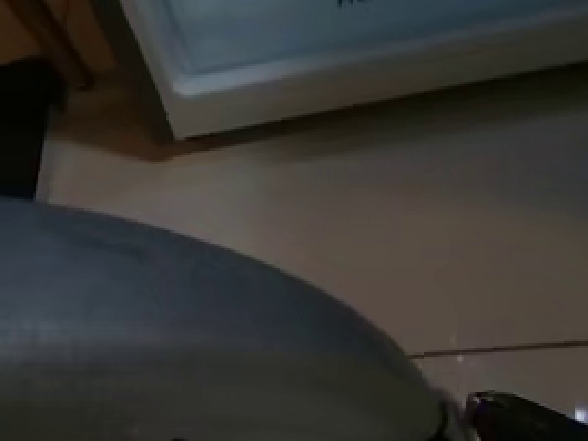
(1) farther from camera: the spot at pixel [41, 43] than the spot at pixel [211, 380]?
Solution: yes
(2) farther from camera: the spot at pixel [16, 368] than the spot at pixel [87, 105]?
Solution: no
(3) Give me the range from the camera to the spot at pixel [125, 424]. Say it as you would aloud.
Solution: nine inches
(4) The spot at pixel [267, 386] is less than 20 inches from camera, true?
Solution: yes
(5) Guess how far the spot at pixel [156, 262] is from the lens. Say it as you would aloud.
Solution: nine inches
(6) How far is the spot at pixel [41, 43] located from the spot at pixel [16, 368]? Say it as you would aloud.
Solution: twenty-eight inches
